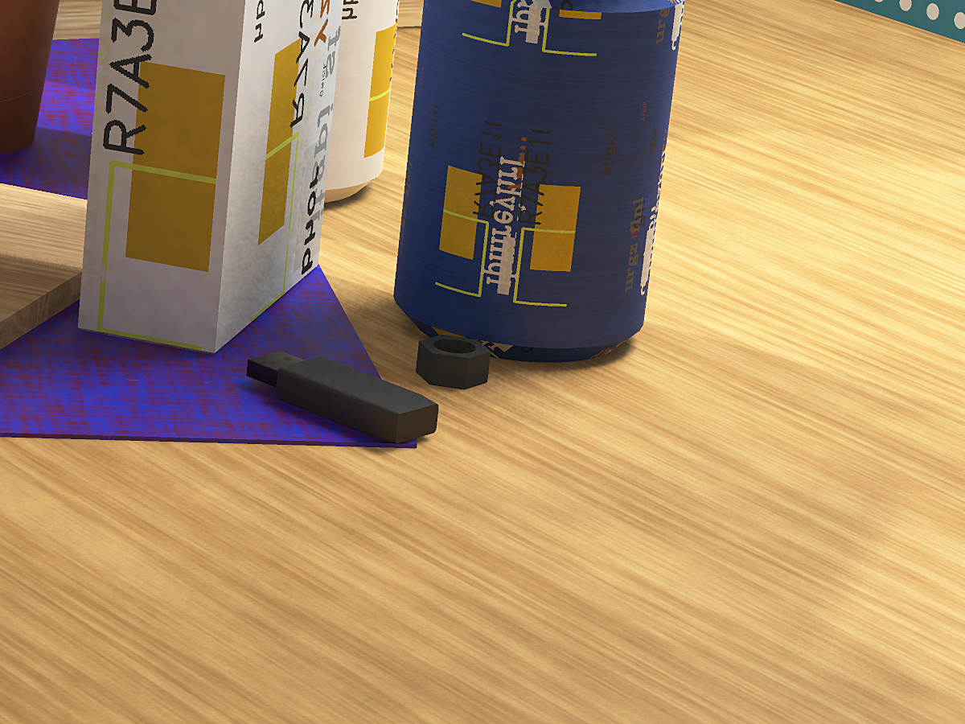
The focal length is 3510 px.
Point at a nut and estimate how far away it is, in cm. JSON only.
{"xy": [453, 362], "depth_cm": 88.2}
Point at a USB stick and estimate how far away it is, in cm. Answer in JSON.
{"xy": [346, 396], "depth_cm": 84.2}
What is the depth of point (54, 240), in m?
0.94
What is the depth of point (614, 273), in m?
0.91
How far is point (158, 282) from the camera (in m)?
0.88
